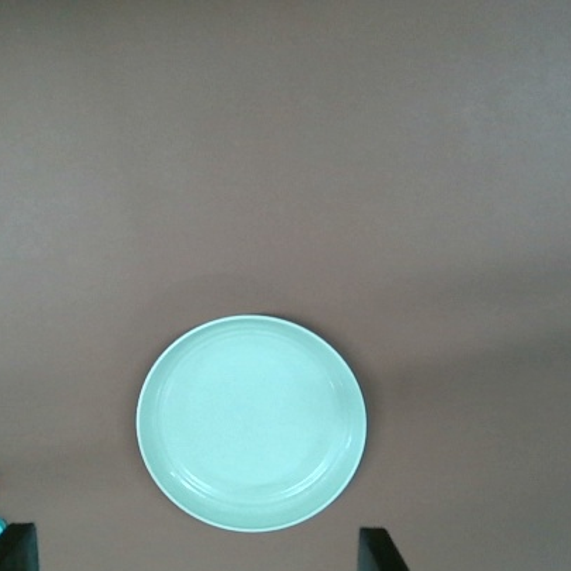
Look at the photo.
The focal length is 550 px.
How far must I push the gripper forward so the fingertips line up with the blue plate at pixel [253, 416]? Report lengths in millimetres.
322 millimetres

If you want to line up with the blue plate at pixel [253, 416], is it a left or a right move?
right

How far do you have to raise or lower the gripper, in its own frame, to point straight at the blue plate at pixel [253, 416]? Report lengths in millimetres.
down by 46 millimetres

